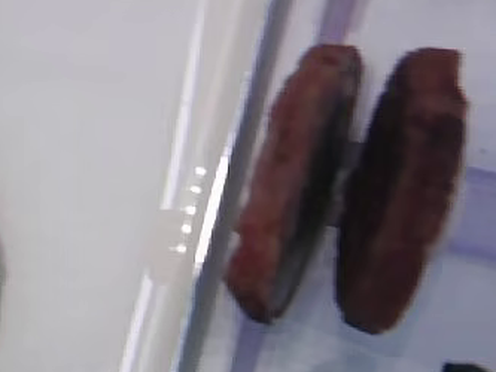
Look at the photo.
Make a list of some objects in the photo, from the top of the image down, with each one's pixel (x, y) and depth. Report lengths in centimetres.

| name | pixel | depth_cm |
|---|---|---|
| brown patty | [399, 195] | 19.1 |
| brown patty | [283, 215] | 19.9 |

